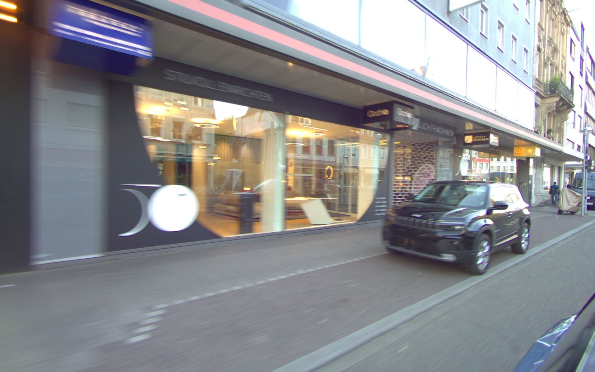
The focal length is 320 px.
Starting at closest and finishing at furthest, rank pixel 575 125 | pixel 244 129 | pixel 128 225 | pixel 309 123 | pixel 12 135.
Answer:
pixel 12 135 → pixel 128 225 → pixel 309 123 → pixel 244 129 → pixel 575 125

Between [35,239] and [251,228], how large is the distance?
163 inches

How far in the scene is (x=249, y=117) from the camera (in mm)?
8772

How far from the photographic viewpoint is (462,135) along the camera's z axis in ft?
46.2

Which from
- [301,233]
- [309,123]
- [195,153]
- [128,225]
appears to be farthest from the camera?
[195,153]

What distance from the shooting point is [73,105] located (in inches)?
190

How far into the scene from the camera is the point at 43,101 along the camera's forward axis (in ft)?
15.0

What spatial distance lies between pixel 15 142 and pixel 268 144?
4814 millimetres

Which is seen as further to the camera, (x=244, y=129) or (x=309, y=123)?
(x=244, y=129)

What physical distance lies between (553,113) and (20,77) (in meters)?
33.3

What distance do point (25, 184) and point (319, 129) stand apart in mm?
7938

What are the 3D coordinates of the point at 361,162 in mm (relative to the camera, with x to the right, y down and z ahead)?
(2152, -747, 10633)

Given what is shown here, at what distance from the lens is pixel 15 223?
14.4ft

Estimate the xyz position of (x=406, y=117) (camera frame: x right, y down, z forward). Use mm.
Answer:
(2883, -1755, 8392)

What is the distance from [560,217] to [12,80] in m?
18.6

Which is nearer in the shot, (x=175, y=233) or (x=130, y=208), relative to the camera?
(x=130, y=208)

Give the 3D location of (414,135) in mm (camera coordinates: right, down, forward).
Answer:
(4401, -1830, 11963)

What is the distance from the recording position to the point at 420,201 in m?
6.29

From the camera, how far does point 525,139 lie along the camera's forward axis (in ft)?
57.7

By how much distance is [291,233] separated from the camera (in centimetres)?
778

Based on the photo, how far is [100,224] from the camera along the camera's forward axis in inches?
201

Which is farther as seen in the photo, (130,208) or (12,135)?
(130,208)

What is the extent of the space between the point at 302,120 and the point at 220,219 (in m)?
4.08
